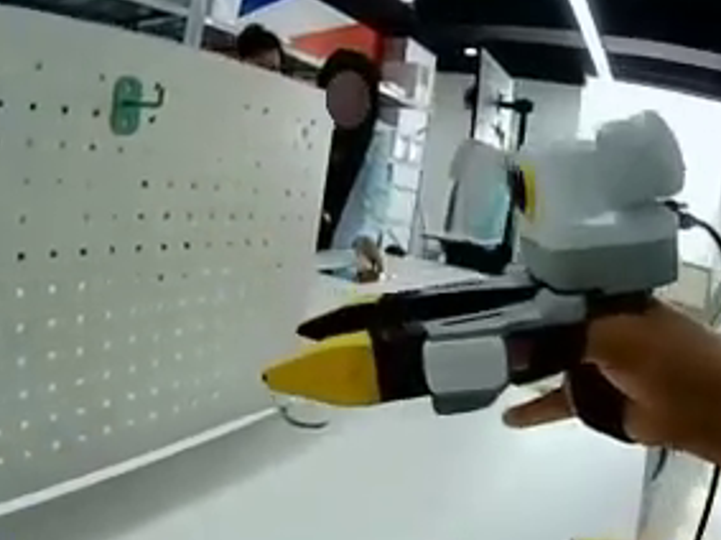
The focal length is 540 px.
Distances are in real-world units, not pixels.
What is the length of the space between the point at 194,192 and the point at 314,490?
0.944ft

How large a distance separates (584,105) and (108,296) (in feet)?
19.498

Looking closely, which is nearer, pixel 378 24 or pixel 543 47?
pixel 378 24

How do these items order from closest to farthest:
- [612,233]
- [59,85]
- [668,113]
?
[612,233] → [59,85] → [668,113]

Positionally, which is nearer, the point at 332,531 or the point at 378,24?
the point at 332,531

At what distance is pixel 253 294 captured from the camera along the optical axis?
20.95 inches

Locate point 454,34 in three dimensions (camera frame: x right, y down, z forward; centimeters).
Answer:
(100.2, -237.4, 504.3)

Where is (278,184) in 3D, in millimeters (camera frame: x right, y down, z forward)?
(-80, -86, 530)

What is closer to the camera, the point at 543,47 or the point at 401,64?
the point at 401,64

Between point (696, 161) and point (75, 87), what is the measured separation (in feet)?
19.413

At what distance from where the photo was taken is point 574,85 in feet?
17.747

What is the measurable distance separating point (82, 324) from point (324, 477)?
0.268 meters

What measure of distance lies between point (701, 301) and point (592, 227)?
414.9cm

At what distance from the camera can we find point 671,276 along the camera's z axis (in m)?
0.204

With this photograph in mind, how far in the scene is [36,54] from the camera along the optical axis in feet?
0.938

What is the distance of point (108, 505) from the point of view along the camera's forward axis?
1.214 ft

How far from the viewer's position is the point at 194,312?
1.530 feet

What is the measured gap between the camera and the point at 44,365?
0.340 metres

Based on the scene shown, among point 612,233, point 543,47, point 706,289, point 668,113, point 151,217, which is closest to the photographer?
point 612,233

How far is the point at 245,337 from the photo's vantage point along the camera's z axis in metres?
0.538

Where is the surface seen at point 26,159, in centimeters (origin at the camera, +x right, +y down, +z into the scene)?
(-21.5, -7.7, 29.9)

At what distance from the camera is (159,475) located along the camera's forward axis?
0.434m

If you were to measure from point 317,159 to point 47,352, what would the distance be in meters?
0.346
